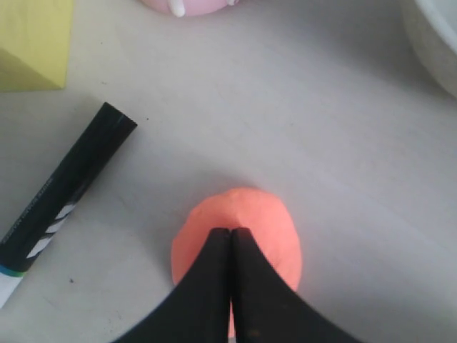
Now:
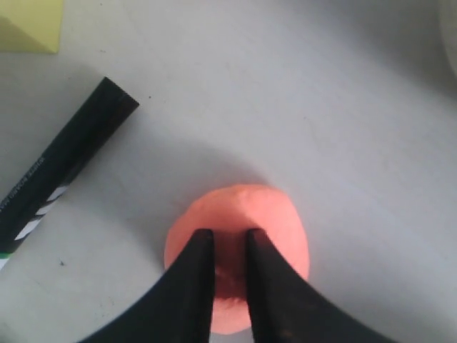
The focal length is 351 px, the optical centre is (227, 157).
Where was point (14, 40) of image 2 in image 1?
[25, 78]
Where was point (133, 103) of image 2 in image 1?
[132, 123]
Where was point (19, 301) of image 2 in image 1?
[32, 321]
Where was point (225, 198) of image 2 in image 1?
[219, 201]
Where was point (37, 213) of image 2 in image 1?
[47, 231]
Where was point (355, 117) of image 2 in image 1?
[337, 120]
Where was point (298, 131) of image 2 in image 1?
[285, 137]
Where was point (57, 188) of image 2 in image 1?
[65, 206]
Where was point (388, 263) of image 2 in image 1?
[384, 256]
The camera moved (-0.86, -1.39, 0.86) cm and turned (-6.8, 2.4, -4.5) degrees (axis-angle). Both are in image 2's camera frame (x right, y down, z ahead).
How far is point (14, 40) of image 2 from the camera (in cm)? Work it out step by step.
In image 1: (25, 78)
Lens distortion: small
Corrected for the turn = (25, 78) rotated by (6.8, -2.4, 4.5) degrees = (6, 13)
Disparity in y = 13 - 40 = -27 px
Pixels from centre = 13 - 157 = -144 px
Depth = (focal length × move down - pixels from centre × move ahead) / disparity = (351 × (-1.39) - (-144) × 0.86) / (-27) = (-487.89 - (-123.84)) / (-27) = -364.05 / (-27) = 13.5 cm
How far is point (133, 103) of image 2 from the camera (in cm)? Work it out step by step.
In image 1: (132, 123)
Lens distortion: small
Corrected for the turn = (132, 123) rotated by (6.8, -2.4, 4.5) degrees = (119, 71)
Disparity in y = 71 - 103 = -32 px
Pixels from centre = 71 - 157 = -86 px
Depth = (focal length × move down - pixels from centre × move ahead) / disparity = (351 × (-1.39) - (-86) × 0.86) / (-32) = (-487.89 - (-73.96)) / (-32) = -413.93 / (-32) = 12.9 cm
